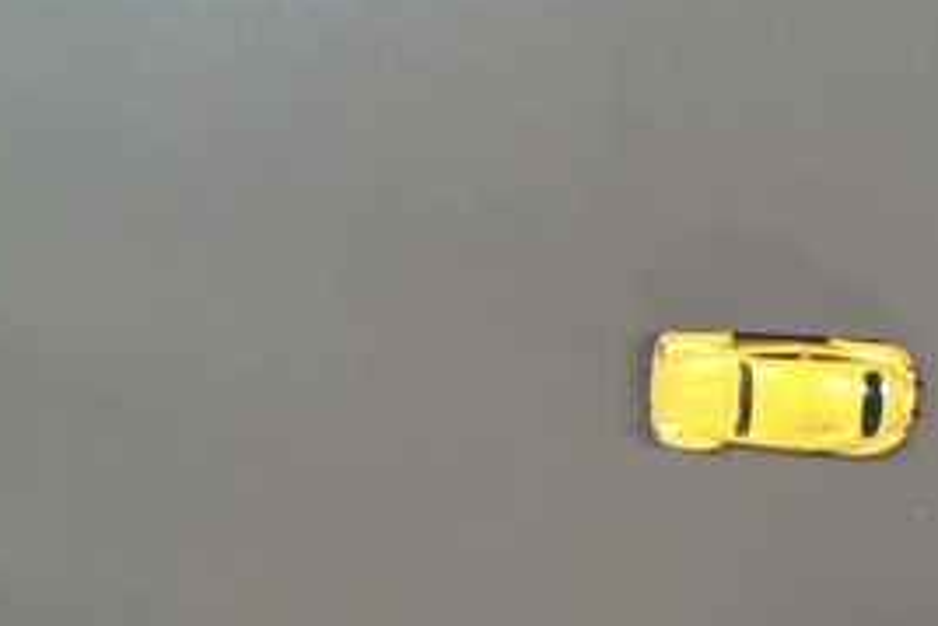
The real width of the yellow car near (722, 393) is roughly 0.044 metres.
Taking its longest dimension, the yellow car near (722, 393) measures about 0.103 metres.
The yellow car near (722, 393) sits 0.531 metres from the camera.
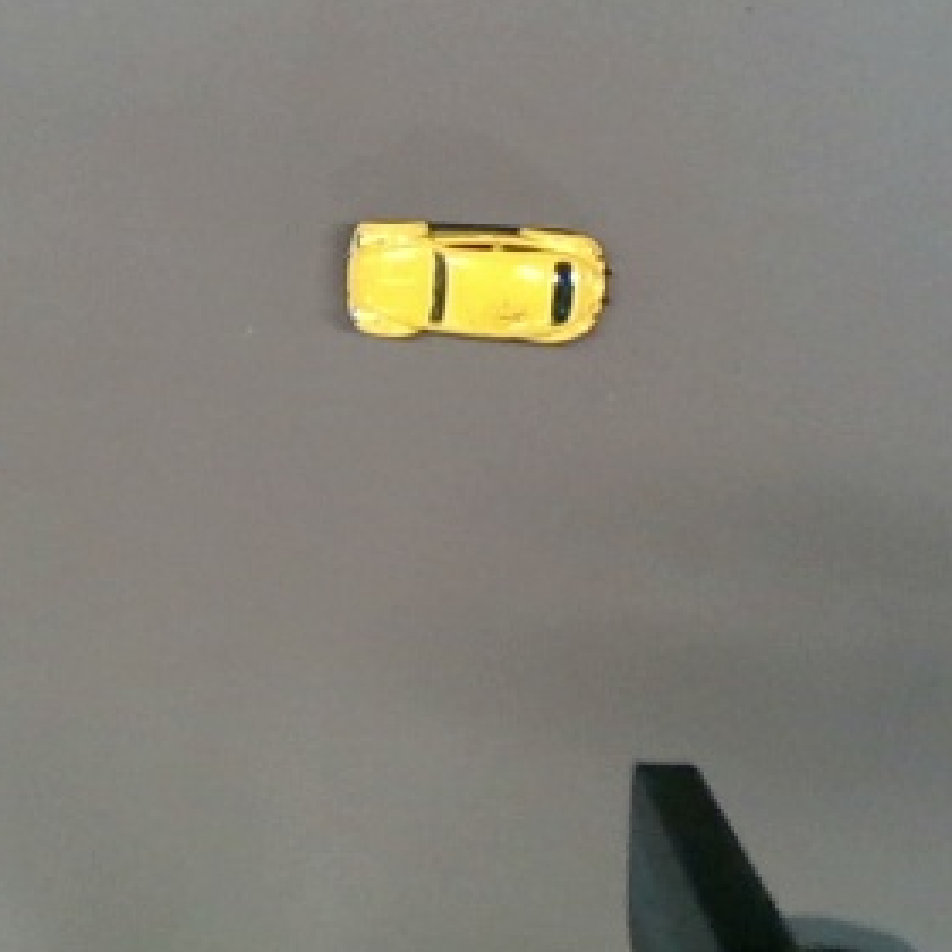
The yellow car near (450, 280) sits 0.528 metres from the camera.
